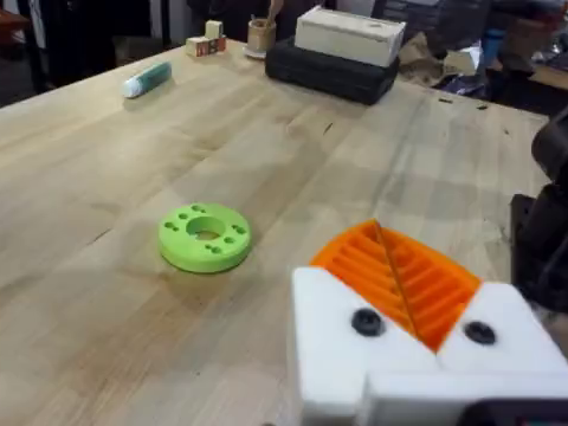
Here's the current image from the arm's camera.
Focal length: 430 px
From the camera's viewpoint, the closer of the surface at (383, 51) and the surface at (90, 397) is the surface at (90, 397).
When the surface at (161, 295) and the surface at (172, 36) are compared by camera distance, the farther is the surface at (172, 36).
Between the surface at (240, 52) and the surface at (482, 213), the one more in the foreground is the surface at (482, 213).
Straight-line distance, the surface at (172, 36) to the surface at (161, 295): 117.7in.
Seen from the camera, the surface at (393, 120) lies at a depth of 29.8in.
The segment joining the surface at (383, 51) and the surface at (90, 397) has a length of 28.2in.
